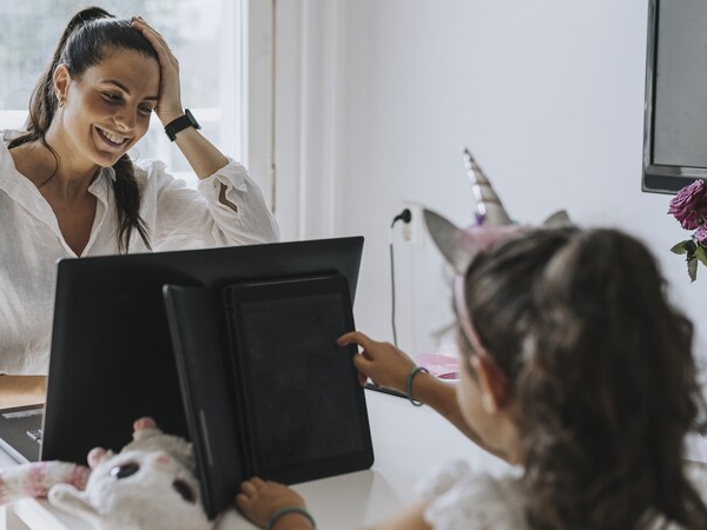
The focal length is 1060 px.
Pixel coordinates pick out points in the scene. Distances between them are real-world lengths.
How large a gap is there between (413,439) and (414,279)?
47.2 inches

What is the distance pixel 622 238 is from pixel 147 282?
56cm

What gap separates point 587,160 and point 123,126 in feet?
2.98

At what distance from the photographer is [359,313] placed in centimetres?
280

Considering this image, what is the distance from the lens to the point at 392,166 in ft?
8.71

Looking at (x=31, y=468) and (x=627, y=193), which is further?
(x=627, y=193)

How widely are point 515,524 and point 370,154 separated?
1.91 metres

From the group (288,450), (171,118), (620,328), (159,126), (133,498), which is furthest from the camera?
(159,126)

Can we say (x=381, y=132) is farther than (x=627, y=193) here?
Yes

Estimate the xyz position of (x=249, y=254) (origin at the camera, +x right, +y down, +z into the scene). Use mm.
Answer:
(-124, -12, 1263)

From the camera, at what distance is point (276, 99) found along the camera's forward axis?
9.04ft

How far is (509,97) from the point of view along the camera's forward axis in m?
2.28

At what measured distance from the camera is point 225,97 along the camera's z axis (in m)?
2.77

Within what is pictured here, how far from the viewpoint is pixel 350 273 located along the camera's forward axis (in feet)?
4.55

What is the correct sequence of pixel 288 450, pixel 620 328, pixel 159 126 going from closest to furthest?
pixel 620 328 → pixel 288 450 → pixel 159 126

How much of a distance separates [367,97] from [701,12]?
1.12m

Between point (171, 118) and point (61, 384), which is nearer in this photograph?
point (61, 384)

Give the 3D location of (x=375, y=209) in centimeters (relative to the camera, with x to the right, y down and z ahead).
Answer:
(6, -14, 272)

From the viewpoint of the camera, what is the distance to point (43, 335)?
5.88 ft

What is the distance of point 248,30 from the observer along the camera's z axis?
2.70 meters

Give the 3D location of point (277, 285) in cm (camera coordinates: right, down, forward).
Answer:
(-9, 2, 126)

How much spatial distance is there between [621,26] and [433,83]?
579mm

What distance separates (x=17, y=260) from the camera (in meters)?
1.77
